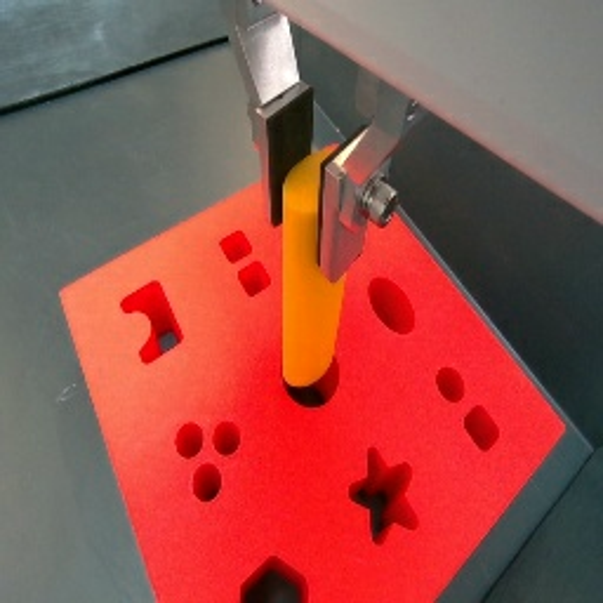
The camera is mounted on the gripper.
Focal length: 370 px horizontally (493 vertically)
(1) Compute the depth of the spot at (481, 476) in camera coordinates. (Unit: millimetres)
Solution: 205
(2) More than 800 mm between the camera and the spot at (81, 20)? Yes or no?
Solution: No
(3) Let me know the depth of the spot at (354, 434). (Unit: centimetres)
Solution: 21.0
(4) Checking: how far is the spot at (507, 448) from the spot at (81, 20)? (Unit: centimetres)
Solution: 49.3
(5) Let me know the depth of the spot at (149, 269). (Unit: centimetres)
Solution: 24.6
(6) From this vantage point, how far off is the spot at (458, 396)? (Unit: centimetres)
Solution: 23.1
